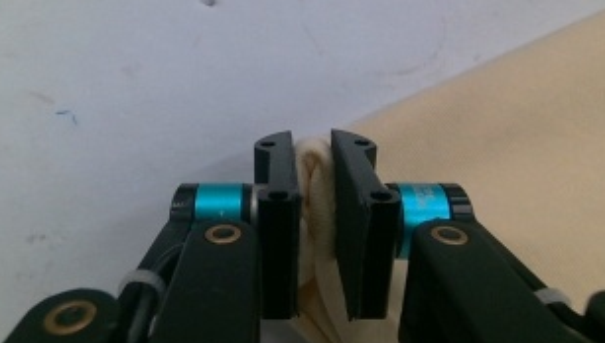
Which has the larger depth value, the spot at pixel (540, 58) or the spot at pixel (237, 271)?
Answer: spot at pixel (540, 58)
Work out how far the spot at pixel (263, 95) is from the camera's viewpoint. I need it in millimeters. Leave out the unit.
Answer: 127
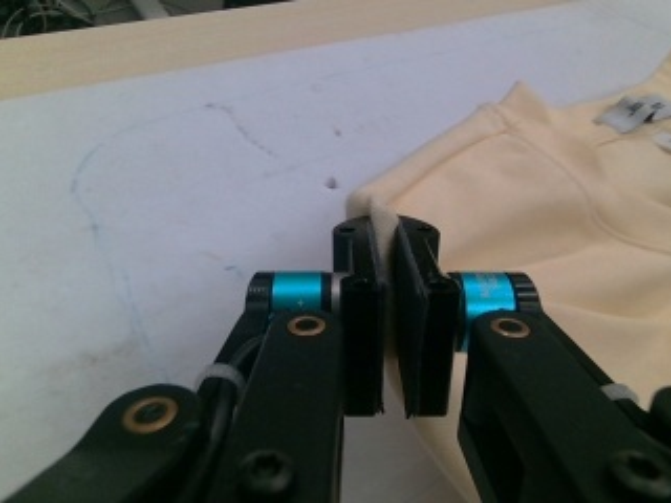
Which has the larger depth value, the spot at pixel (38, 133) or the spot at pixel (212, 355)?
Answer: spot at pixel (38, 133)
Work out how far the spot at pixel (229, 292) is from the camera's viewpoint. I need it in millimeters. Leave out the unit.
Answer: 159
